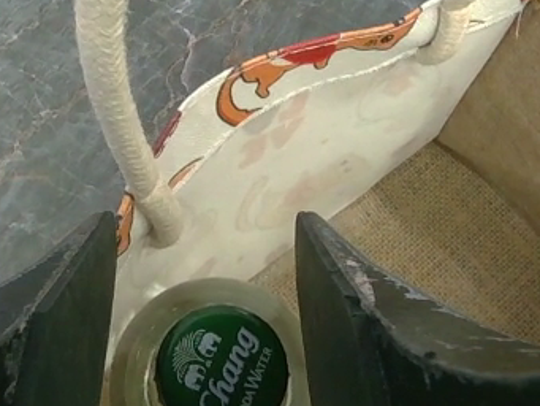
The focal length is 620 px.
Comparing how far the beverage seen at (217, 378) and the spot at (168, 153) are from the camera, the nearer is the beverage seen at (217, 378).
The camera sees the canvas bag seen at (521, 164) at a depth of 27.1 centimeters.
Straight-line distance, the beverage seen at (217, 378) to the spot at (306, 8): 27.7 centimeters.
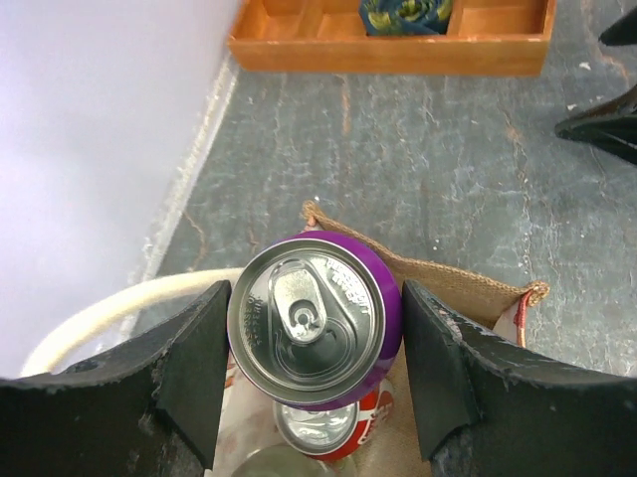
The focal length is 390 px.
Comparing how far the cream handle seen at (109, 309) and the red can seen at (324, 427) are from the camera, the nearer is the cream handle.
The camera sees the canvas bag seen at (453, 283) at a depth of 20.7 centimeters.
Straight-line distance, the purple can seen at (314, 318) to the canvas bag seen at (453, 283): 10.7 centimeters.
